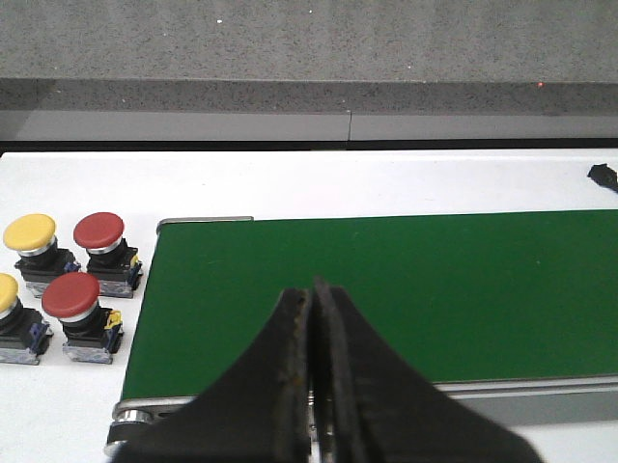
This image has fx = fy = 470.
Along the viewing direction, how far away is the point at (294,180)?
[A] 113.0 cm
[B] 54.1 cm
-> [B]
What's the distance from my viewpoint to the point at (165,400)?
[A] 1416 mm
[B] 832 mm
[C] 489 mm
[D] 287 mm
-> [D]
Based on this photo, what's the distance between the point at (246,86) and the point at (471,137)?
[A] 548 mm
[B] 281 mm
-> [B]
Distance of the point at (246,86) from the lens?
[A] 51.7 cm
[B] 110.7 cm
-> [A]
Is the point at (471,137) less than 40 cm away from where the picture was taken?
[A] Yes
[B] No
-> [B]
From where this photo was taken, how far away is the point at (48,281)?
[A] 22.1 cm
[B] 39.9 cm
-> [B]
